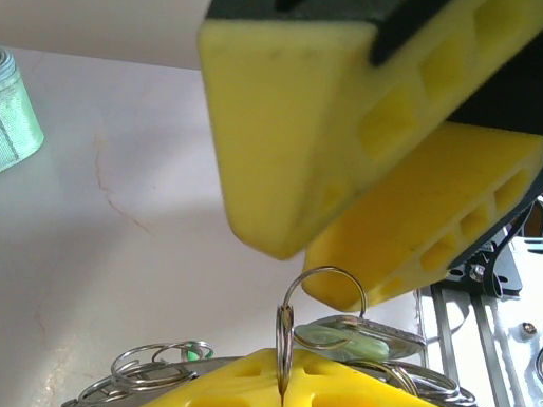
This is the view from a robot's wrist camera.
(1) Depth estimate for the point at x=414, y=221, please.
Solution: 3.8 inches
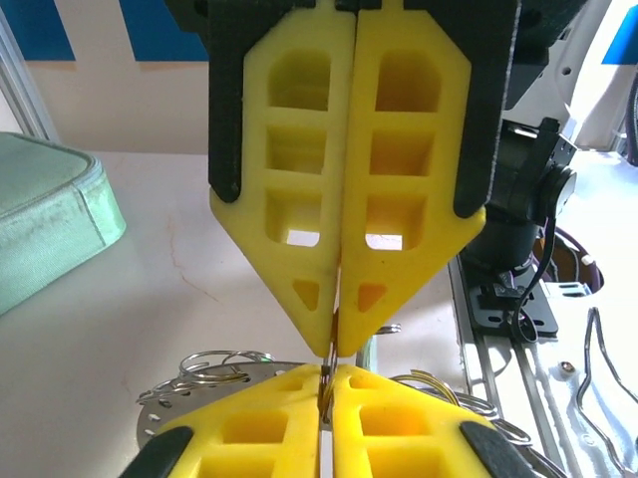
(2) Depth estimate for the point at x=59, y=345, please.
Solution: 13.2 inches
